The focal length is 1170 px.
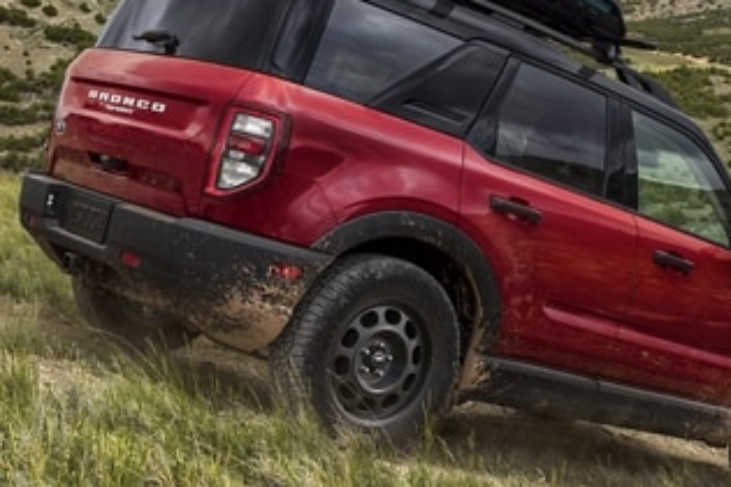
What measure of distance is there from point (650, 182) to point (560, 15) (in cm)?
133

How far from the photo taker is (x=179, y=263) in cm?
493

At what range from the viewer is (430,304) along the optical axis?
203 inches

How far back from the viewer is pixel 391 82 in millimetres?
5156

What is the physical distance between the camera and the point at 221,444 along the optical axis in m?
4.50

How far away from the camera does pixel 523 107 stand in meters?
5.50

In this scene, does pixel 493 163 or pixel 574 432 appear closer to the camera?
pixel 493 163

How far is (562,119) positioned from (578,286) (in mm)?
818

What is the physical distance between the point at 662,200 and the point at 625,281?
0.53 meters

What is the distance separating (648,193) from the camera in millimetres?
5907

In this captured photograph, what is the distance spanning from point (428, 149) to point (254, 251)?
90 cm

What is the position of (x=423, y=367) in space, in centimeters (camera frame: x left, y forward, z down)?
(-26, 529, 55)

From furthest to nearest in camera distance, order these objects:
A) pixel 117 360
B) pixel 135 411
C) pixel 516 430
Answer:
pixel 516 430 > pixel 117 360 > pixel 135 411

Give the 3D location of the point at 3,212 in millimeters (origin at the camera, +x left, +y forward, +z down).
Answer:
(3337, 11220, -313)

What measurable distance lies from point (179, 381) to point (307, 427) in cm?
94

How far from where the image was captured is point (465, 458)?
5.86m

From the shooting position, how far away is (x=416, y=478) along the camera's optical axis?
4.53 meters

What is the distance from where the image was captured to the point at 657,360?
602 cm

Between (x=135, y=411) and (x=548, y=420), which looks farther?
(x=548, y=420)

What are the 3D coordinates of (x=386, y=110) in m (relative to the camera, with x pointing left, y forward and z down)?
(-0.09, 5.10, -0.58)

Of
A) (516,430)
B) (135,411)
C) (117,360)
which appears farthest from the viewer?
(516,430)

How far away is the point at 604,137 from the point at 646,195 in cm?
38

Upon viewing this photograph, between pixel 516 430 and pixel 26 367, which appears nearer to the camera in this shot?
pixel 26 367
